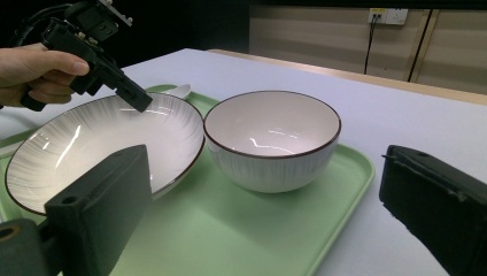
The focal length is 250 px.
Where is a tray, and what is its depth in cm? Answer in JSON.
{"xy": [218, 229], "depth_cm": 20.3}
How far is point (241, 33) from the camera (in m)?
1.552
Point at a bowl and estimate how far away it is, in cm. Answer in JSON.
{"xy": [272, 129], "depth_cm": 26.9}
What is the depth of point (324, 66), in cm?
183.4
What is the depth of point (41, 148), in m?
0.255
